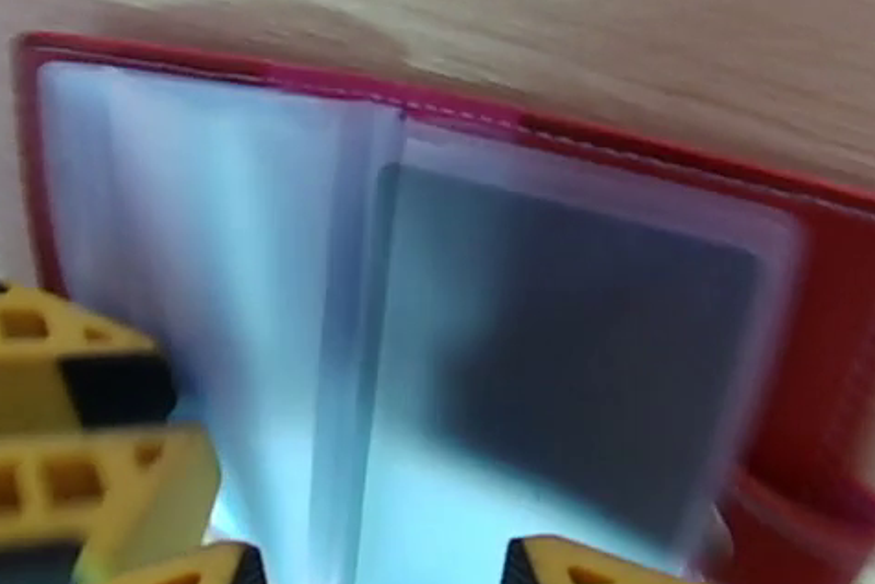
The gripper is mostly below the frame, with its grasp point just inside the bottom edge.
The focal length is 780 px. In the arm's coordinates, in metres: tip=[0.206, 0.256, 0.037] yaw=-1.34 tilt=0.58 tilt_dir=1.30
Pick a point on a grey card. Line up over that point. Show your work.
Grey card: pixel (590, 363)
Spot straight below the gripper: (484, 472)
Offset right in the image ≈ 0.015 m
Offset up in the image ≈ 0.021 m
Image right, in the arm's axes = (cos(yaw), sin(yaw)) = (cos(-1.34), sin(-1.34)) = (0.229, -0.973)
Image up, in the arm's axes = (-sin(yaw), cos(yaw)) = (0.973, 0.229)
Move = offset right × image right + offset up × image up = 0.015 × (0.229, -0.973) + 0.021 × (0.973, 0.229) = (0.024, -0.010) m
Target = tip + move = (0.206, 0.256) + (0.024, -0.010) = (0.230, 0.246) m
Distance to move = √(0.024² + (-0.010)²) = 0.026 m
Lined up before the move (within 0.02 m)? 0.026 ≥ 0.02, so no
